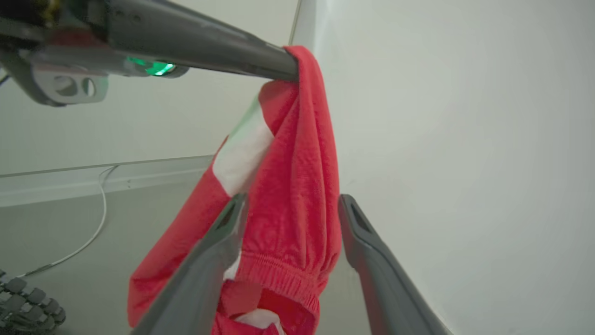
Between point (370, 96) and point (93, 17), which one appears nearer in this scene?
point (93, 17)

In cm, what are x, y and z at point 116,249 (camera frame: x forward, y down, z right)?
(49.9, 14.4, -40.5)

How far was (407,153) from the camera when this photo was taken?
51.6cm

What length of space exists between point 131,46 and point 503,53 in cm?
51.9

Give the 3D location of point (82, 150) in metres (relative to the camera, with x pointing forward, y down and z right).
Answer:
(0.551, -0.087, -0.538)

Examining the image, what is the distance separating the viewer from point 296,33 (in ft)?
2.285

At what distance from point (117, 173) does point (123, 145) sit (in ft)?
0.323

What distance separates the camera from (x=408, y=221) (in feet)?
1.756

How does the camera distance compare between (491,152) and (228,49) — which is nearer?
(228,49)

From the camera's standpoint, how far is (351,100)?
0.629 m

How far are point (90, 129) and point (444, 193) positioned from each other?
82.9cm

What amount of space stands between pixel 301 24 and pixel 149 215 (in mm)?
719

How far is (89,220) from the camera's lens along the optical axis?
1.786ft

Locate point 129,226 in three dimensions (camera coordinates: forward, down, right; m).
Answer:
(0.558, 0.103, -0.416)

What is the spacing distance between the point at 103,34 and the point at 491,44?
1.743 ft

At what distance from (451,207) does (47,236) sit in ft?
2.880

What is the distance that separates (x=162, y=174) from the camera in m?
0.706

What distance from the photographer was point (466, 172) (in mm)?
426

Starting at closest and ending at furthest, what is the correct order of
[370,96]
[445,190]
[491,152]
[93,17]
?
[93,17]
[491,152]
[445,190]
[370,96]

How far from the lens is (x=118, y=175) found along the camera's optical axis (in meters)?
0.642

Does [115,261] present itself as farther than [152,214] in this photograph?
No

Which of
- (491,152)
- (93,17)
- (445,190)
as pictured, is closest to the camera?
(93,17)

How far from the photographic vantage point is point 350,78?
2.041 ft
